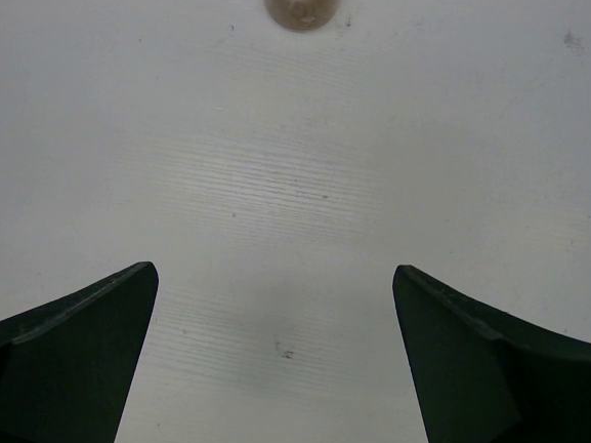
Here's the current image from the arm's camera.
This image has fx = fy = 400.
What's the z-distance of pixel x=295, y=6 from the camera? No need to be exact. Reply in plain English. The z-distance from the camera to pixel x=295, y=6 is 32 centimeters.
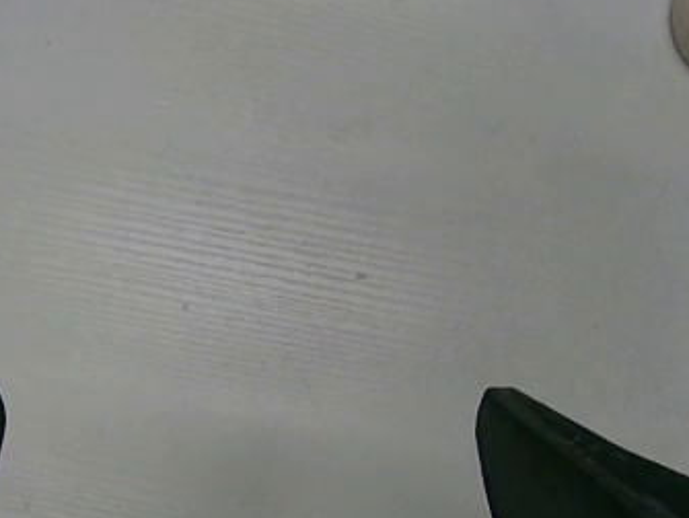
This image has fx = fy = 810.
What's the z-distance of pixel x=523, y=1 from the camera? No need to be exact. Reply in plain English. The z-distance from the camera to pixel x=523, y=1 is 36 centimeters.
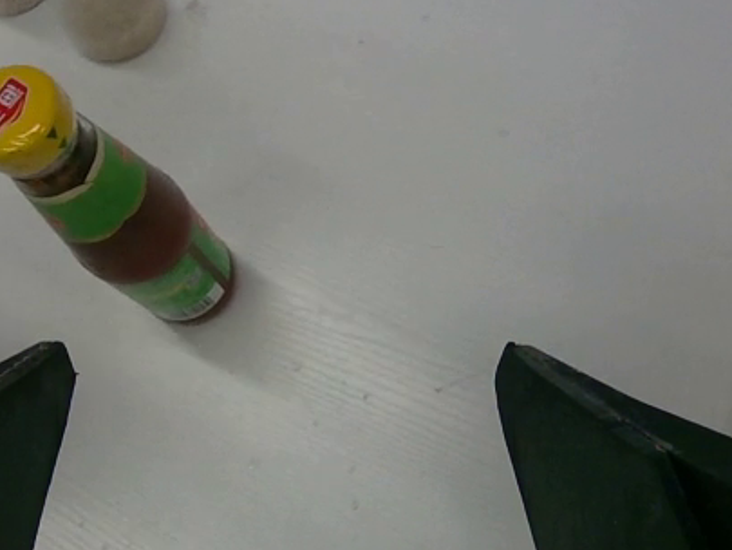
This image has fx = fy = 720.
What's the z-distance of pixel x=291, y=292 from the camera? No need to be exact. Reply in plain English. The z-distance from the camera to pixel x=291, y=292 is 37 centimeters.
